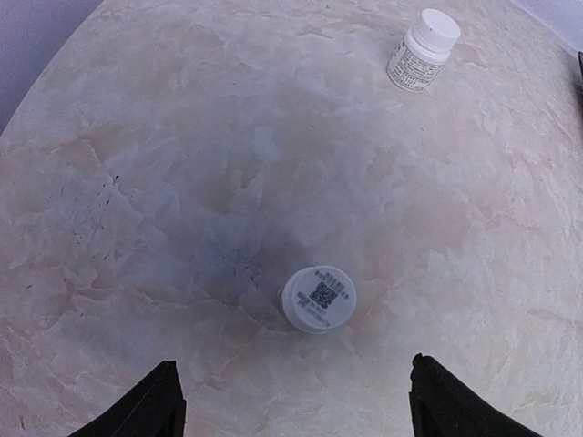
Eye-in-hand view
> Suppose this picture is shown in an ordinary, unmirrored preview. Does the small white bottle at 424,50 appear on the left or right side of the small white-capped bottle at 319,296?
right
> From this camera angle, which side of the small white bottle at 424,50 should you avoid searching to find the small white-capped bottle at 319,296: left or right?
right
> Treating the picture as a map oriented with north at the top, which is further south: the small white bottle at 424,50 or the small white-capped bottle at 319,296?
the small white-capped bottle
> Someone says the small white bottle at 424,50 is farther from the camera than the small white-capped bottle at 319,296. Are they right?
yes
